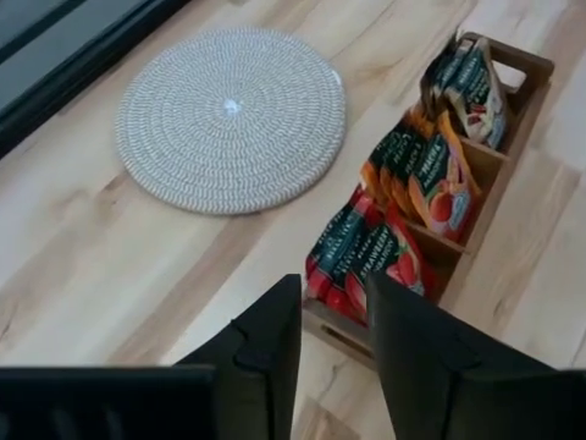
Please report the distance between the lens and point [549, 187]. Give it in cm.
30.4 cm
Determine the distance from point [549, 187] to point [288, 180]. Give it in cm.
20.5 cm
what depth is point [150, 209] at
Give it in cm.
31.0 cm
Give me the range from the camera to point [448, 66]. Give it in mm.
273 mm
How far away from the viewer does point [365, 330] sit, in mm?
202 mm
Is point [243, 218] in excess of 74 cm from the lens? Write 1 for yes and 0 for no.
0
